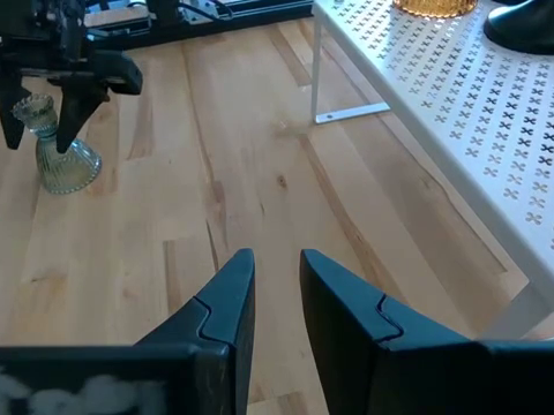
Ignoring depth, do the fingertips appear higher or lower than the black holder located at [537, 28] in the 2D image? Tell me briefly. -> In the 2D image, the fingertips appear lower than the black holder located at [537, 28].
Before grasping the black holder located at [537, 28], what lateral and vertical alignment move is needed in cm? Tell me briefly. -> Approximately 19.5 centimetres right and 8.2 centimetres up.
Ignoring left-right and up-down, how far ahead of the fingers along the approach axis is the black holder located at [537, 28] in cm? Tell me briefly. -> About 19.9 centimetres.
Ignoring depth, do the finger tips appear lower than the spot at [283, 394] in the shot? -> No.
